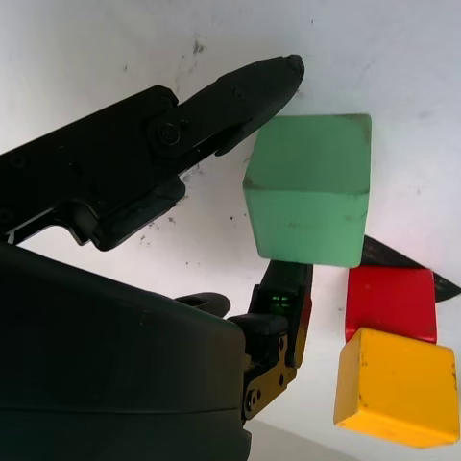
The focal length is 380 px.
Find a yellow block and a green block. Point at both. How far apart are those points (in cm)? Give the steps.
Yellow block: at (396, 394), depth ≈ 18.7 cm
Green block: at (306, 181), depth ≈ 14.3 cm
Gap in the image plane ≈ 11.5 cm
Depth gap = 18.7 - 14.3 = 4.4 cm
Total distance = sqrt(gap in the image plane^2 + depth gap^2) = sqrt(11.5^2 + 4.4^2) = 12.3 cm
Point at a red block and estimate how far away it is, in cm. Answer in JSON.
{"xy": [390, 300], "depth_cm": 22.4}
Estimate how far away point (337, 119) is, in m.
0.162
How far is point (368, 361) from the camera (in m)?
0.197
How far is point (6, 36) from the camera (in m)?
0.183
